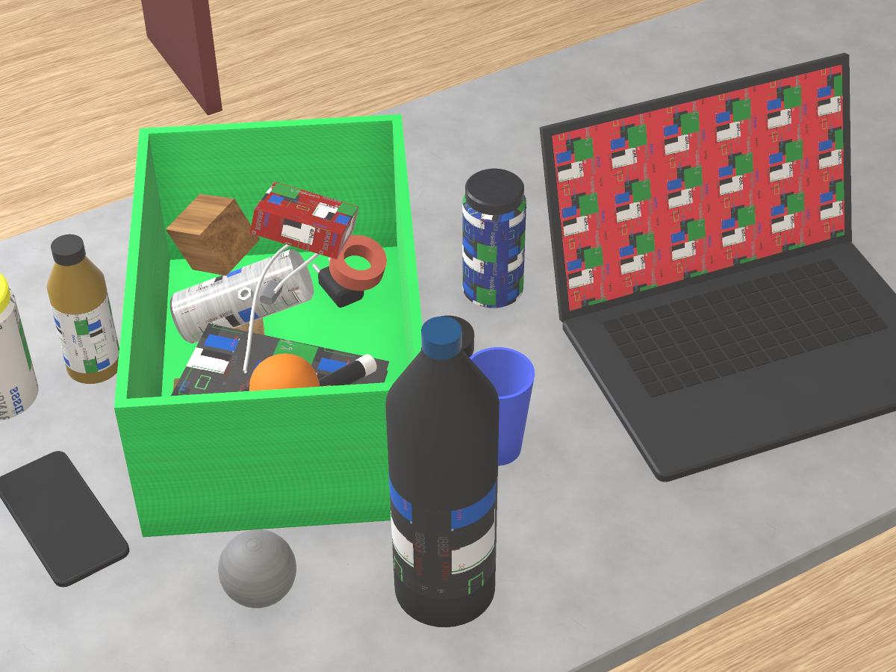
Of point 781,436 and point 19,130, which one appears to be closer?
point 781,436

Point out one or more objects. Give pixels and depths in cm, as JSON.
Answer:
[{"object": "ball", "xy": [257, 568], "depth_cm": 135.6}, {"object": "can", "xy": [226, 302], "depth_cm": 156.9}]

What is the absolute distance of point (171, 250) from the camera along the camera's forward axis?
67.31 inches

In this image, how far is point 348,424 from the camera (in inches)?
54.11

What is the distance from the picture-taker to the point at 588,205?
1.593 meters

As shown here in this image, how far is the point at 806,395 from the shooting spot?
155.9cm

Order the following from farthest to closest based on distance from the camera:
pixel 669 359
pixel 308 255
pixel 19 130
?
1. pixel 19 130
2. pixel 308 255
3. pixel 669 359

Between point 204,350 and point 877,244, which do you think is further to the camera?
point 877,244

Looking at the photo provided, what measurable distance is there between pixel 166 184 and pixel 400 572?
51.5 cm

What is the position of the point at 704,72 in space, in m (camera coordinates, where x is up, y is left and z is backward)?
(0.318, -0.310, -1.959)

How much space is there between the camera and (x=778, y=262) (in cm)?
169.6

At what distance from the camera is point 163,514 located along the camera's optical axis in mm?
1436

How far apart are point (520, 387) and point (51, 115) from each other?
178.0 centimetres

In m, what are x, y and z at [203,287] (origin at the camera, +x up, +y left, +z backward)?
(0.047, 0.238, -1.580)

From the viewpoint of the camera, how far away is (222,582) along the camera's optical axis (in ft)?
4.500

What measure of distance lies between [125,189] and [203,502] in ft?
5.010

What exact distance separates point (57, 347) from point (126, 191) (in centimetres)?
126.6

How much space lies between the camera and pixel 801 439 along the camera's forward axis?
5.021 ft
